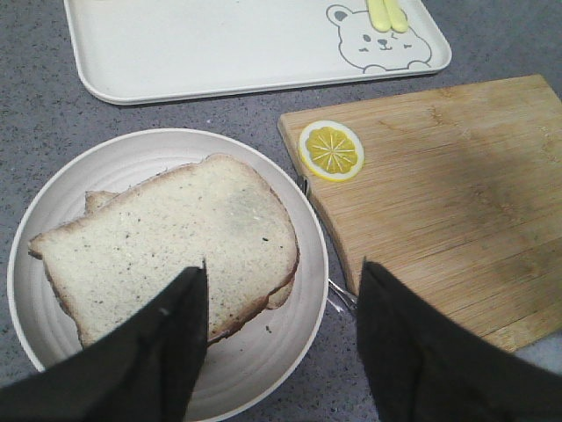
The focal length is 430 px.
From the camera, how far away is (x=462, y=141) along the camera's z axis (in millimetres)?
410

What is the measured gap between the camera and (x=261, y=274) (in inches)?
10.35

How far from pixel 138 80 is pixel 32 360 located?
0.229 meters

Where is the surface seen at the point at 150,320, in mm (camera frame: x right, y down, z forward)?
(-26, 26, 87)

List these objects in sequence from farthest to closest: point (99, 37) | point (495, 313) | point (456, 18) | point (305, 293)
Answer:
point (456, 18) > point (99, 37) > point (495, 313) > point (305, 293)

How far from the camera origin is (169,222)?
0.263m

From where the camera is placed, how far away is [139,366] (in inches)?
2.87

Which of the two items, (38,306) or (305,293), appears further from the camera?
(305,293)

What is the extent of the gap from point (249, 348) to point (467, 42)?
0.435 meters

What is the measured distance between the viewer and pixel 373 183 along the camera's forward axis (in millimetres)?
361

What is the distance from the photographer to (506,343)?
32.3 cm

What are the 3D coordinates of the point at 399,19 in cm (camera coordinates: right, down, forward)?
(13.2, -19.3, 48.9)

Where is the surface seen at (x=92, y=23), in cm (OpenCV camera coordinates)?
(-16.7, -14.9, 38.4)

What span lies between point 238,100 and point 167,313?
0.318 m

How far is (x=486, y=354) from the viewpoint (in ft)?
0.242

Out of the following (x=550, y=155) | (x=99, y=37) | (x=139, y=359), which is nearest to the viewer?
(x=139, y=359)

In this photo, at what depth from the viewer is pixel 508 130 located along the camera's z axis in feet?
1.420

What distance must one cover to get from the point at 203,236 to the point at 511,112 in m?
0.355

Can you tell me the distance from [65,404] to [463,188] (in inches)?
14.75

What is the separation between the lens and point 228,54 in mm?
407

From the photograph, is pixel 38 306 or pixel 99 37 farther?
pixel 99 37

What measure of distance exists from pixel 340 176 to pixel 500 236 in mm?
147

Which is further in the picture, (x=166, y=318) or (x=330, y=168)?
(x=330, y=168)
